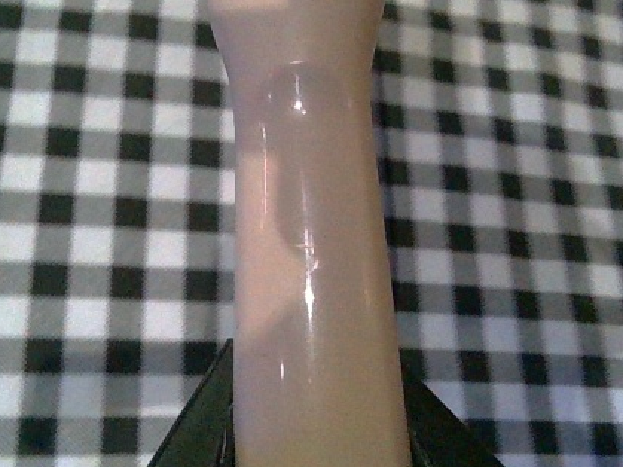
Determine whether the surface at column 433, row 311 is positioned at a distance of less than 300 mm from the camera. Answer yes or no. yes
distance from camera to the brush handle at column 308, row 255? about 81 mm
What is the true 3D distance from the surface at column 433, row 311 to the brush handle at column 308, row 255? about 114 mm
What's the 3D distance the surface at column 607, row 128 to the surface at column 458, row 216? about 74 mm
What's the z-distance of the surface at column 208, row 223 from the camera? about 172 mm
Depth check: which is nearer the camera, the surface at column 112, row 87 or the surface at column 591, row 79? the surface at column 112, row 87
